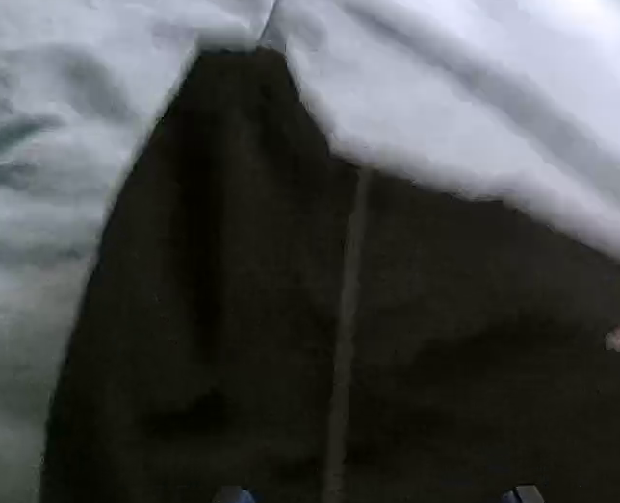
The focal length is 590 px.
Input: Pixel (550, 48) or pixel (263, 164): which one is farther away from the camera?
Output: pixel (550, 48)
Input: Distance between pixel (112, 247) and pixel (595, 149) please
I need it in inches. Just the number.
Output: 15.4
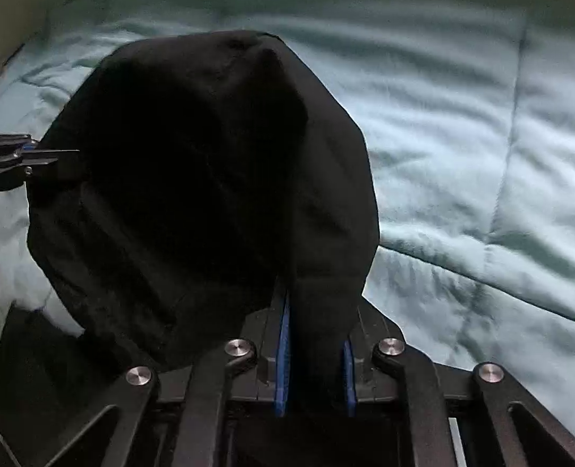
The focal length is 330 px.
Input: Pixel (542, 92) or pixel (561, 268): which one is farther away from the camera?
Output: pixel (542, 92)
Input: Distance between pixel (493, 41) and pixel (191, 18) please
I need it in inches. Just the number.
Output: 15.7
